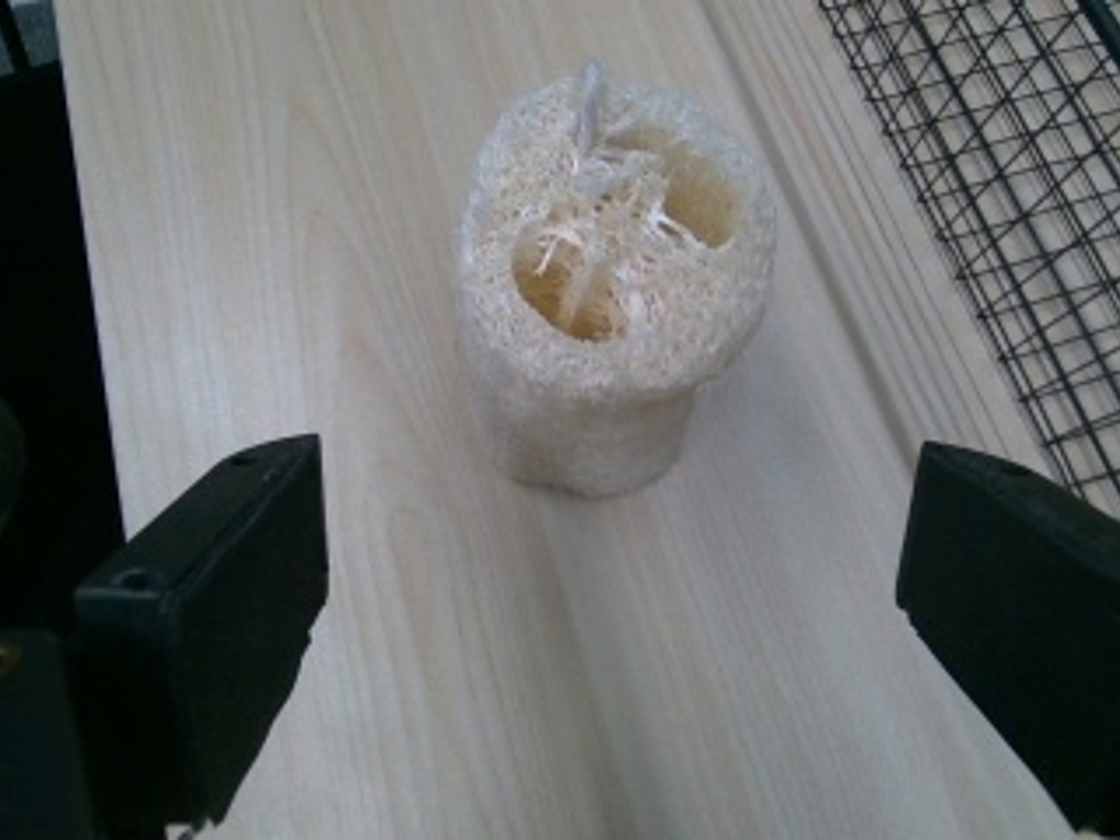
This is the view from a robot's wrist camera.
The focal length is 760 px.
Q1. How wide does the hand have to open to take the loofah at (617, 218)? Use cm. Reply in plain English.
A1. The physical width of the loofah at (617, 218) comes out to 5.7 cm.

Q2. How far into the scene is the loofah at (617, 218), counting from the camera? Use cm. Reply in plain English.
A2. The range from the camera to the loofah at (617, 218) is 13.9 cm.

